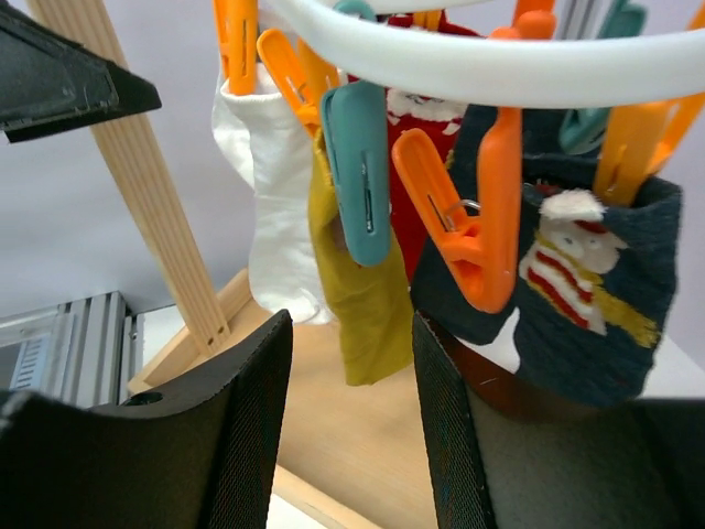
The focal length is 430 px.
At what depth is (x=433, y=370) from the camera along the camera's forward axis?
110 millimetres

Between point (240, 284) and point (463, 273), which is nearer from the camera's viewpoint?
point (463, 273)

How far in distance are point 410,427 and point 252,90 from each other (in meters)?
0.41

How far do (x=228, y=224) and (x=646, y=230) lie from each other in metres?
0.59

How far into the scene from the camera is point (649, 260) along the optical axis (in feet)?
0.51

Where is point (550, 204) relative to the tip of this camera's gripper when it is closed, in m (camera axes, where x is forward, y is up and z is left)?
(0.010, 0.040, -0.073)

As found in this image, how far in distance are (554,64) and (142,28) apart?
0.51 m

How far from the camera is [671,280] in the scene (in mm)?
159

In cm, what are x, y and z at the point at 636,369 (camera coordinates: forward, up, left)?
(19.2, -4.6, -12.6)

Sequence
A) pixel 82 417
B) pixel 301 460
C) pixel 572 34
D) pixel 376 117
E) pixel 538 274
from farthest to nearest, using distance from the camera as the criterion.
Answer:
pixel 572 34 → pixel 301 460 → pixel 538 274 → pixel 376 117 → pixel 82 417

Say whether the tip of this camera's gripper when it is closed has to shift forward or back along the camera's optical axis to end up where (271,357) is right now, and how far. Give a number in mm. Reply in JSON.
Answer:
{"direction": "back", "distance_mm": 38}

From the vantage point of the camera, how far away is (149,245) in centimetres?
44.0

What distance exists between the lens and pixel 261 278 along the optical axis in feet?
1.26

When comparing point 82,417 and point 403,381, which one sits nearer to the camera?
point 82,417

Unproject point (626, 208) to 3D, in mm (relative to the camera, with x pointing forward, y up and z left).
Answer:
(147, 20, -93)

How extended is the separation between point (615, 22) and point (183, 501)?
0.20m

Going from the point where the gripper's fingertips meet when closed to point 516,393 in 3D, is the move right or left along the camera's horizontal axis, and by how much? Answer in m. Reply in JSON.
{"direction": "right", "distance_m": 0.030}

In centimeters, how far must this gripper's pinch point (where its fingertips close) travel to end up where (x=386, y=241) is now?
3.0

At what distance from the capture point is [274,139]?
0.825 feet

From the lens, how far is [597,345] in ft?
0.67

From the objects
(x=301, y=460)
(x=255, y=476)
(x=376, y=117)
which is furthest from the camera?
(x=301, y=460)

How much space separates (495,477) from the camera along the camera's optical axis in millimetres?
62

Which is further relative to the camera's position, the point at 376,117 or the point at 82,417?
the point at 376,117

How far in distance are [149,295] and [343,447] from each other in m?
0.41

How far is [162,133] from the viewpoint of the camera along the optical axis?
540mm

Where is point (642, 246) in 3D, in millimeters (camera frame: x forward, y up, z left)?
(154, 7, -103)

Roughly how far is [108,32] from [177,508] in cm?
37.1
